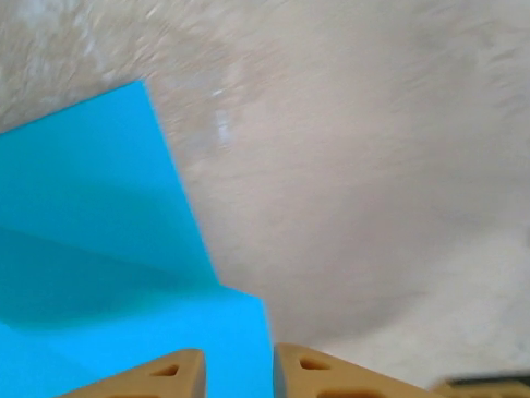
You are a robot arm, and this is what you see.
Prompt: Is the paper at (52, 278) right of the gripper or left of it?
A: right
B: left
Response: B

Prompt: What's the approach distance from the fingertips to the paper at (52, 278)?
A: 57 mm
B: 29 mm
C: 15 mm
Response: B

Prompt: Looking through the gripper camera, what's the vertical distance between the gripper's aim line and the paper at (52, 278), in mm?
Response: up 2 mm

